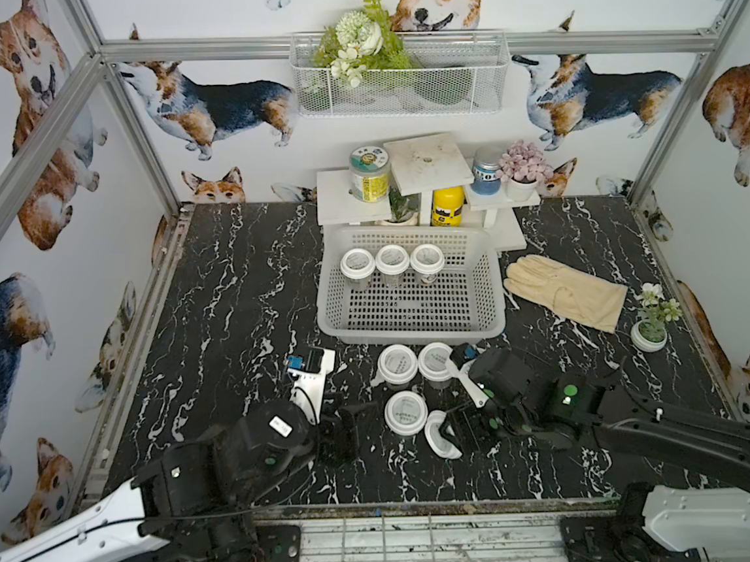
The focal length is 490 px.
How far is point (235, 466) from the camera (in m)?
0.494
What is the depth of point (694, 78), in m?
1.009
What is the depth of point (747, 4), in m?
0.878
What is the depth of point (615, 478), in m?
0.822
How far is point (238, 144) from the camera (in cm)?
113.6
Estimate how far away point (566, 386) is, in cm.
59.6
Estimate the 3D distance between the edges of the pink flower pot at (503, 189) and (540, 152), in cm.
10.0
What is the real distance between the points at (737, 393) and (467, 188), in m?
0.661
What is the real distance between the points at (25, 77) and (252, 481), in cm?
70.7
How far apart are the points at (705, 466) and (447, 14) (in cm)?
81.6
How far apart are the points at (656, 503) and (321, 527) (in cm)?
49.6
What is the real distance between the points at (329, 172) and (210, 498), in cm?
72.4
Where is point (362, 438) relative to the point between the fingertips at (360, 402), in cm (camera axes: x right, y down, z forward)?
0.6, 2.4, -6.5
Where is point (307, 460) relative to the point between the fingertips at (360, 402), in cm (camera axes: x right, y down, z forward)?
-5.7, 3.2, -11.2
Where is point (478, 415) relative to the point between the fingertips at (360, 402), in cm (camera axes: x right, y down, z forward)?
17.1, 2.4, 1.7
